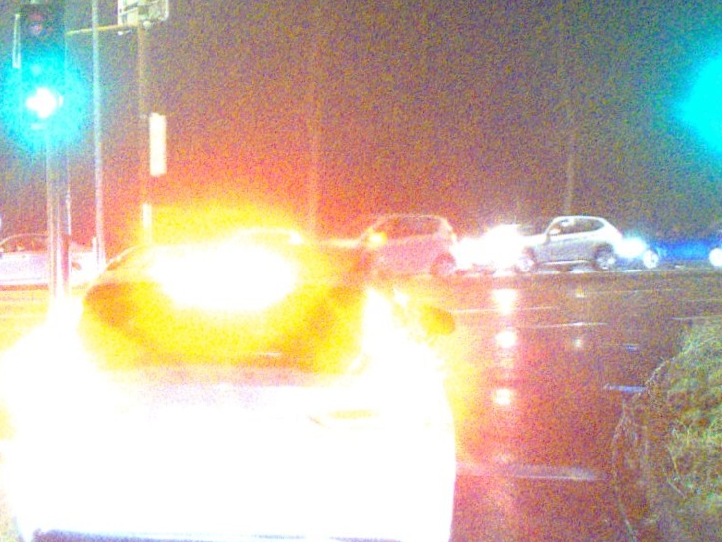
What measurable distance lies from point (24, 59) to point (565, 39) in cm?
2630

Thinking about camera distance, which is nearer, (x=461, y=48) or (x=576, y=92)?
(x=576, y=92)

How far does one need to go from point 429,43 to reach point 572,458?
56745 millimetres

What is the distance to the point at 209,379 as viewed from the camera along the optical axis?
5.94 meters

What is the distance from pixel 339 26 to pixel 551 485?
4554 centimetres

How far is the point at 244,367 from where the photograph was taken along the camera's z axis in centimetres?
594

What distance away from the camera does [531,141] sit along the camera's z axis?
2326 inches

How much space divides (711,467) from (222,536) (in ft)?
14.8

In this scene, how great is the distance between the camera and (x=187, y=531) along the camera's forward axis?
19.3ft

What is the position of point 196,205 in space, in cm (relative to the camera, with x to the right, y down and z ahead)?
(-661, -250, 6417)

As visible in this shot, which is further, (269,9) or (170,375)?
(269,9)

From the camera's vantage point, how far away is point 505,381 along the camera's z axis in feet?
51.3

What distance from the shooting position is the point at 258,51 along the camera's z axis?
51.2m

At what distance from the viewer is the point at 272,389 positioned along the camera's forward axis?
594 centimetres

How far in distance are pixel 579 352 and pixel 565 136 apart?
38830 millimetres

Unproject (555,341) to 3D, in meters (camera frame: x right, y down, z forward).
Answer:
(2.38, 0.82, 20.14)

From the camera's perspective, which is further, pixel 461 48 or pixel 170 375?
pixel 461 48

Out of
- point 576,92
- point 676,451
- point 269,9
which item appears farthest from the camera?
point 576,92

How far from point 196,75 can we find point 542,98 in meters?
14.7

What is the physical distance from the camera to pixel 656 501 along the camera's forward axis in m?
9.40

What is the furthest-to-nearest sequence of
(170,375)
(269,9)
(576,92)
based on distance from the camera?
(576,92), (269,9), (170,375)

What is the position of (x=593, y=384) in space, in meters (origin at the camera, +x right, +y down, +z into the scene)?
(2.22, 1.04, 15.86)

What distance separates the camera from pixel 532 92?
192ft
